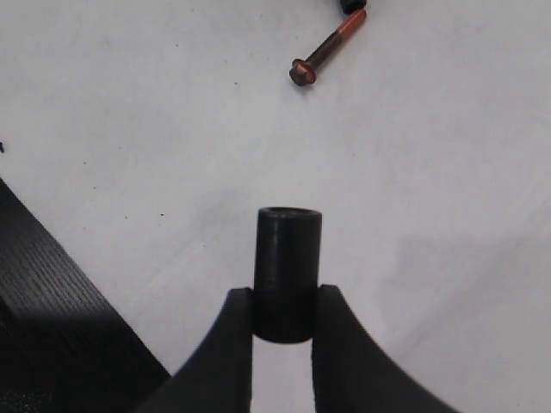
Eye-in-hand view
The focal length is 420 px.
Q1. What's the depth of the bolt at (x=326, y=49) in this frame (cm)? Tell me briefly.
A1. The distance between the lens and the bolt at (x=326, y=49) is 30.2 centimetres.

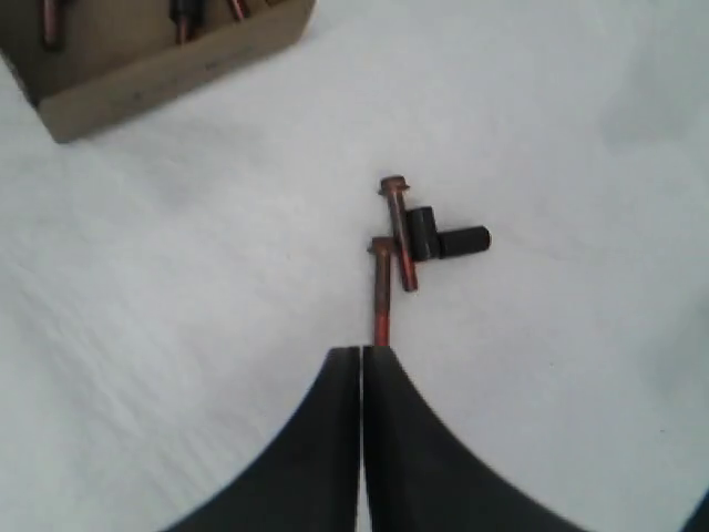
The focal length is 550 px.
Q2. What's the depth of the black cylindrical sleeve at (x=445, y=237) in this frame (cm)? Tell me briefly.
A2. The distance between the lens and the black cylindrical sleeve at (x=445, y=237) is 32.9 centimetres.

